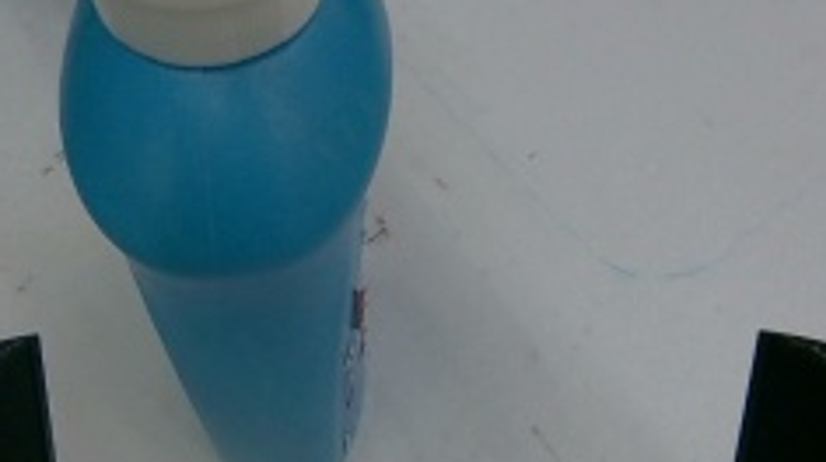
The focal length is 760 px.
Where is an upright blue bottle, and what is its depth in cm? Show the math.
Position in the image: (246, 229)
Opposite edges: (78, 194), (365, 194)
Span in pixels = 365 - 78 = 287 px
True span ≈ 4.2 cm
Distance from the camera = focal length · true span / span in pixels = 760 · 4.2 / 287 = 11.1 cm
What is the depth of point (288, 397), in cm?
16.8
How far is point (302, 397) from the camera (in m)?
0.172
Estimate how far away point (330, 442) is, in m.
0.216
